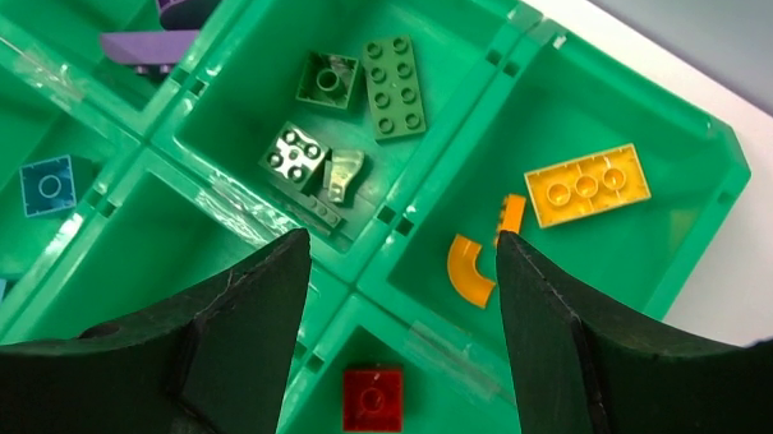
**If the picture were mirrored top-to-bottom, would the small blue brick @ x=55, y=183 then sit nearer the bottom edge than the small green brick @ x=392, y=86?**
no

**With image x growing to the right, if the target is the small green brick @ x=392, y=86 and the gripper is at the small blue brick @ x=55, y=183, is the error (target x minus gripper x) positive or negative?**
positive

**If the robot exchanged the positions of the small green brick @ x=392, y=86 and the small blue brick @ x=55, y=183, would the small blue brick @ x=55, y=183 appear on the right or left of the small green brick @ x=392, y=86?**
right

